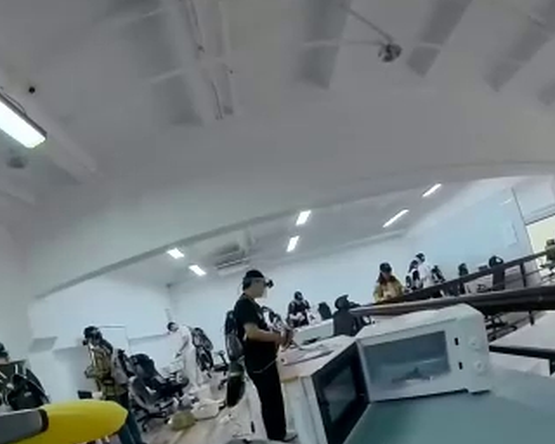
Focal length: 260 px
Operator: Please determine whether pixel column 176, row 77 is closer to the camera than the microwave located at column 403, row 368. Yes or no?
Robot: no
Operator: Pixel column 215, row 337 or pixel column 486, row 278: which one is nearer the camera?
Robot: pixel column 486, row 278
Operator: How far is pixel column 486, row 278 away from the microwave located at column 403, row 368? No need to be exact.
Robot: ~12 feet
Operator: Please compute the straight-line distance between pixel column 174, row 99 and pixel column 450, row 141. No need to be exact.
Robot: ~11 feet
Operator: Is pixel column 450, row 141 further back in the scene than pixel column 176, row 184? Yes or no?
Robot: yes
